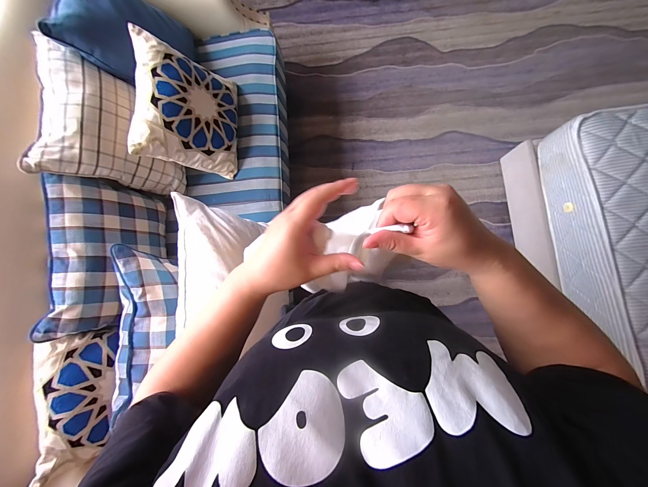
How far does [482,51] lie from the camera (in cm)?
158.1

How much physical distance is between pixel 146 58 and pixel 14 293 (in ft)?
2.55

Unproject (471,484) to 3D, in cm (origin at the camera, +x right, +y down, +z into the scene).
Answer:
(8.4, 13.8, 15.6)

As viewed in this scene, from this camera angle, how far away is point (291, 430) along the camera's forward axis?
0.617 ft

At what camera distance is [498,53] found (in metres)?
1.57

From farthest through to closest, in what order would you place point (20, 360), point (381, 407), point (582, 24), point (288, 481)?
point (582, 24), point (20, 360), point (381, 407), point (288, 481)

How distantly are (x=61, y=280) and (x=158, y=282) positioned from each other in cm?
25.0

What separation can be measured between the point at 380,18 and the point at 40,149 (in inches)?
70.05

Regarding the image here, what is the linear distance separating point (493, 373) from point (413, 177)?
143.9 centimetres

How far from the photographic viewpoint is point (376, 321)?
258mm

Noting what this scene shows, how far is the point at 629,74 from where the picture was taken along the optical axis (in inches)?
59.51

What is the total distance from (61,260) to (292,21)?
170.8 cm

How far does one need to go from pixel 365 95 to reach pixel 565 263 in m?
1.30

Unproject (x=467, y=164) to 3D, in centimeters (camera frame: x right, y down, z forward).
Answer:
(81.4, -45.0, 154.9)

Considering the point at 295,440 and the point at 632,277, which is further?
the point at 632,277

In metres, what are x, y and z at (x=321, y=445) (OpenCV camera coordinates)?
(-0.002, 0.134, 0.181)

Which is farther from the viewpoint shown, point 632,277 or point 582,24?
point 582,24

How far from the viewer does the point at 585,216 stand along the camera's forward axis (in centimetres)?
102.3

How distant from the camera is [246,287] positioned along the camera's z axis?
287mm

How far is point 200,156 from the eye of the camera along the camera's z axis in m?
1.00

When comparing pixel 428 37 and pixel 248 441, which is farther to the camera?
pixel 428 37

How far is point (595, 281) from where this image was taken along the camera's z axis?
1.02m

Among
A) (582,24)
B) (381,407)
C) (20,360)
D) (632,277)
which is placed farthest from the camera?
(582,24)
